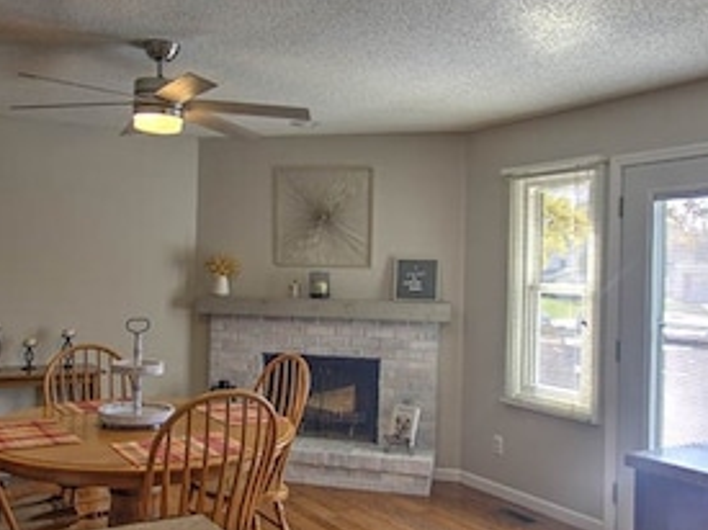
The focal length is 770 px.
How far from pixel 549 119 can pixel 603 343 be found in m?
1.30

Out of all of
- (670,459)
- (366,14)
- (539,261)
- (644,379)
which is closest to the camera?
(670,459)

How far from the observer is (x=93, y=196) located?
5017 mm

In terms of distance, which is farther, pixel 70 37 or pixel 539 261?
pixel 539 261

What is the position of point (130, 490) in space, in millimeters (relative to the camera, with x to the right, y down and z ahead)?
(-751, 752, 2513)

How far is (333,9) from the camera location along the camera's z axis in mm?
2818

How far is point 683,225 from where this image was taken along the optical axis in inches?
150

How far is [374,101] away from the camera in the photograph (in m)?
4.26

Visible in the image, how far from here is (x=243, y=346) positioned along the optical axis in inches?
206

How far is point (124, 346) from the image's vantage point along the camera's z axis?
515cm

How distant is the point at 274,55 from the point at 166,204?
7.10ft

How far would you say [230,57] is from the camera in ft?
11.3

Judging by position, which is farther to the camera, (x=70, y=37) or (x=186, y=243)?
(x=186, y=243)

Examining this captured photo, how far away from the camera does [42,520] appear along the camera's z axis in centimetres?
278

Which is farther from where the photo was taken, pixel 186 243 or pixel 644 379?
pixel 186 243

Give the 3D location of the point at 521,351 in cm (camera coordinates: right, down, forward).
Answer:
(98, 52, 471)

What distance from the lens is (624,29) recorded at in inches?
120

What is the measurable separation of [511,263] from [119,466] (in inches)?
116

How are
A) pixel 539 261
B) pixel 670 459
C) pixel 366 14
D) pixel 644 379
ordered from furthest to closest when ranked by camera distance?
pixel 539 261 > pixel 644 379 > pixel 366 14 > pixel 670 459

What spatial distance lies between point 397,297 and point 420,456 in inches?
40.4

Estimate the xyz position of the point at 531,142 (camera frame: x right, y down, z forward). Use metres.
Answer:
(1.02, -0.71, 4.64)

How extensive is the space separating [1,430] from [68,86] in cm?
191

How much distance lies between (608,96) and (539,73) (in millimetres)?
629
